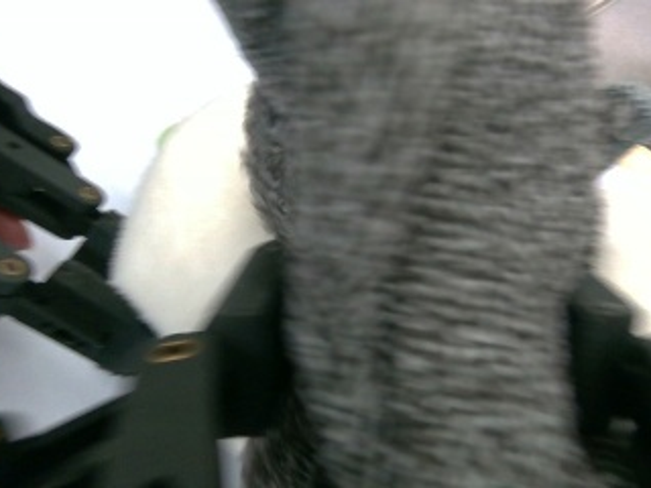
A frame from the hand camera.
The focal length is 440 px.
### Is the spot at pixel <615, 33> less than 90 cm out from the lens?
No

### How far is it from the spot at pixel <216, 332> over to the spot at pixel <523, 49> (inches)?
2.6 in

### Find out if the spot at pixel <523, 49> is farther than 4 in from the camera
No

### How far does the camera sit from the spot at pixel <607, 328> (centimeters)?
6.7 cm

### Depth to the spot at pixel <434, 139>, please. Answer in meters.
0.065 m

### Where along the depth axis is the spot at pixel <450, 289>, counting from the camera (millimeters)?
65 mm

